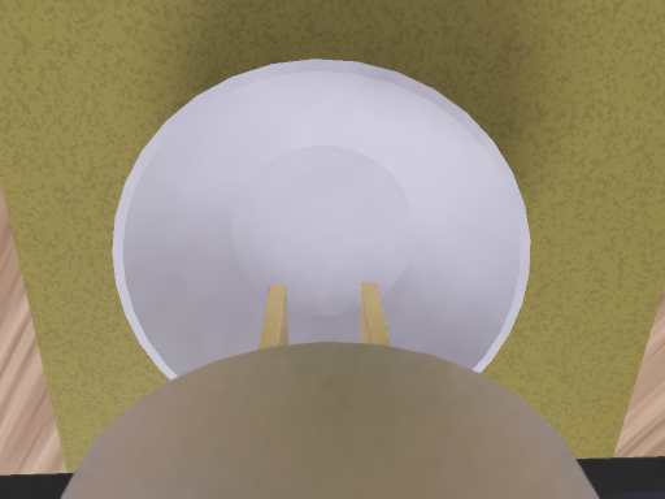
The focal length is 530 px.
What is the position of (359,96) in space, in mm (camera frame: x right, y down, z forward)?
(8, -45, 156)

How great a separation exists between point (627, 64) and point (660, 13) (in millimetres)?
17

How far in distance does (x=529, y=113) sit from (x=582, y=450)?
157 millimetres

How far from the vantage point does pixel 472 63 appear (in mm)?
174

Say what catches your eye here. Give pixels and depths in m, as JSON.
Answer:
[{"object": "bowl", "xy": [320, 218], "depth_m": 0.190}]

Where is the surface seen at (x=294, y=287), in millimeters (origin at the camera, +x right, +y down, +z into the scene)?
(-15, 15, 201)

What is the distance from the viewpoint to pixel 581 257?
0.202 meters

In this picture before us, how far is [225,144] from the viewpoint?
0.168 m

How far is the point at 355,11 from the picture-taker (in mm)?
168

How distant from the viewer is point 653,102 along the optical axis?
17.9 centimetres

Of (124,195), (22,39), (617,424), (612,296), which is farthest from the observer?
(617,424)

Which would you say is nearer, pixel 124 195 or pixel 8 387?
pixel 124 195

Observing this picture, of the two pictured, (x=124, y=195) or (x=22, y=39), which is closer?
(x=124, y=195)

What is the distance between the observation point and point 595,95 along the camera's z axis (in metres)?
0.178

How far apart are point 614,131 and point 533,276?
0.194ft

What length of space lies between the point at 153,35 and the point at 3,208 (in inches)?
3.42

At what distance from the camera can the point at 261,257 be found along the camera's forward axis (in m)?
0.196

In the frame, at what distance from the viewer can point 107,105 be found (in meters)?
0.178
